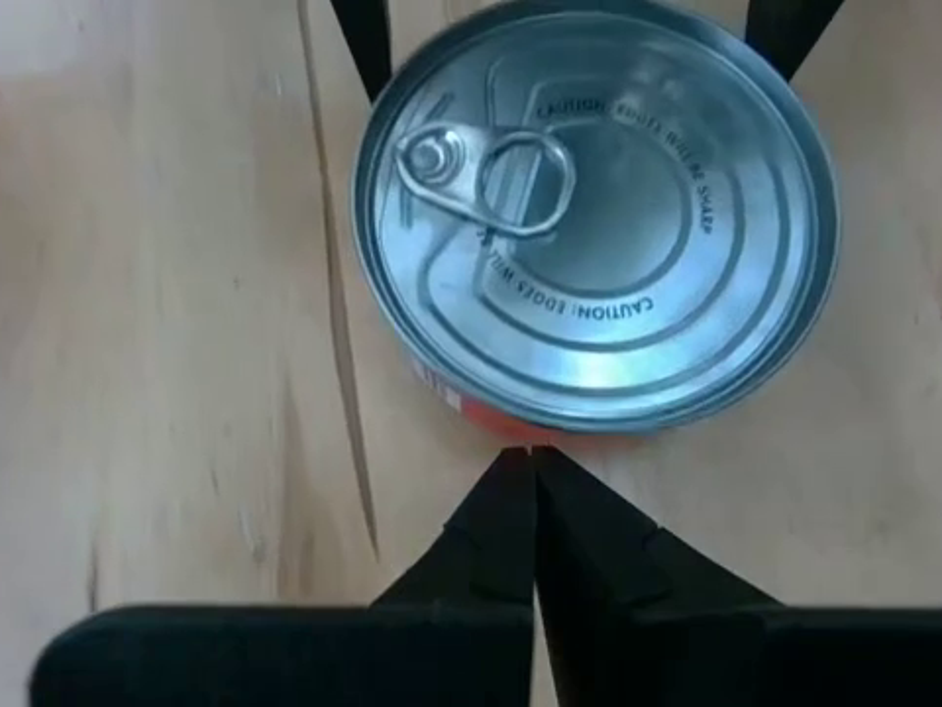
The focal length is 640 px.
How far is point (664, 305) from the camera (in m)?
0.110
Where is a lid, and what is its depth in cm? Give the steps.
Position in the image: (597, 222)
Opposite edges: (356, 217), (837, 217)
Span in pixels = 837 - 356 = 481 px
Actual span ~ 8.6 cm
Depth = focal length * actual span / span in pixels = 640 * 8.6 / 481 = 11.4 cm
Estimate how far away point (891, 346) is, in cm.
13.8
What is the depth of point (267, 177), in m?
0.146
